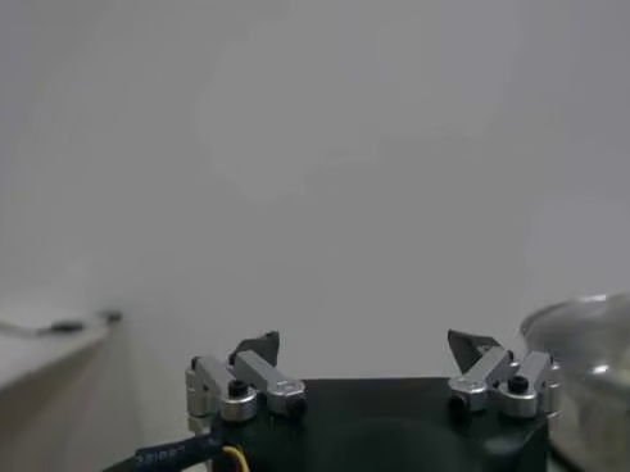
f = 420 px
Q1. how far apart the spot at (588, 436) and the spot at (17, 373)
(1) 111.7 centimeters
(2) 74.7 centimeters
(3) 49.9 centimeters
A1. (3)

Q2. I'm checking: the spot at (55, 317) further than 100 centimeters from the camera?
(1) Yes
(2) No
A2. (2)

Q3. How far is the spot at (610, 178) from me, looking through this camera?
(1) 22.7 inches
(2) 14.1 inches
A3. (1)

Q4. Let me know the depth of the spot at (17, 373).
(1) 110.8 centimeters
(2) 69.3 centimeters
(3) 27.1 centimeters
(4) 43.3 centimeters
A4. (4)

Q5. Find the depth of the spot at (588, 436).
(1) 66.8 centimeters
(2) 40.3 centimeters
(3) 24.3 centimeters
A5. (3)

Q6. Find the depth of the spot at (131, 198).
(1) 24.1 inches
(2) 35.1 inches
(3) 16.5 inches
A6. (1)

